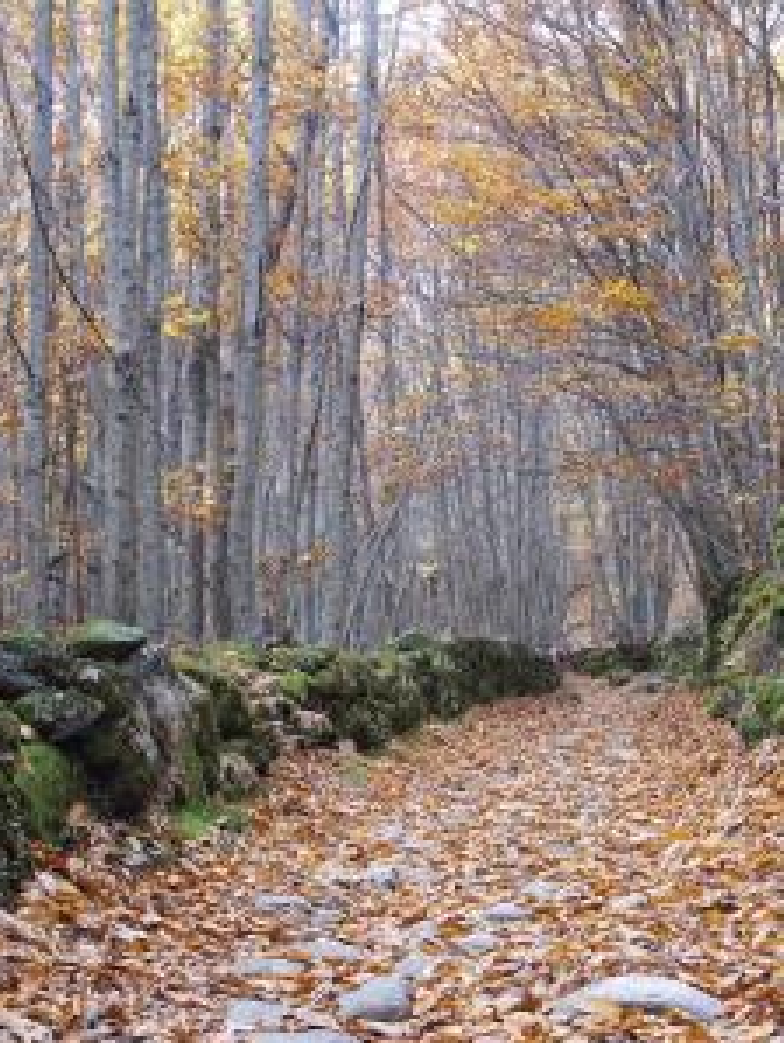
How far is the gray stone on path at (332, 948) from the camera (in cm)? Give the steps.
Opposite edges: (301, 946), (362, 953)
Real size ≈ 25.8 cm
Size in pixels = √((362 − 301)² + (953 − 946)²) = 61 px
Focal length ≈ 1430 px
Distance from the camera = focal length × real size / size in pixels = 1430 × 25.8 / 61 = 604.8 cm
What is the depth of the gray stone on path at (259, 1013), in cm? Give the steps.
Opposite edges: (226, 1012), (286, 1015)
Real size ≈ 21.1 cm
Size in pixels = √((286 − 226)² + (1015 − 1012)²) = 60 px
Distance from the camera = focal length × real size / size in pixels = 1430 × 21.1 / 60 = 502.9 cm
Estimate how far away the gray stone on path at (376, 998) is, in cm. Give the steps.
Opposite edges: (339, 999), (412, 998)
Real size ≈ 26.2 cm
Size in pixels = √((412 − 339)² + (999 − 998)²) = 73 px
Distance from the camera = focal length × real size / size in pixels = 1430 × 26.2 / 73 = 513.2 cm
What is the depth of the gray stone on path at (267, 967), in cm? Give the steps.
Opposite edges: (233, 965), (304, 969)
Real size ≈ 28.5 cm
Size in pixels = √((304 − 233)² + (969 − 965)²) = 71 px
Distance from the camera = focal length × real size / size in pixels = 1430 × 28.5 / 71 = 574.0 cm
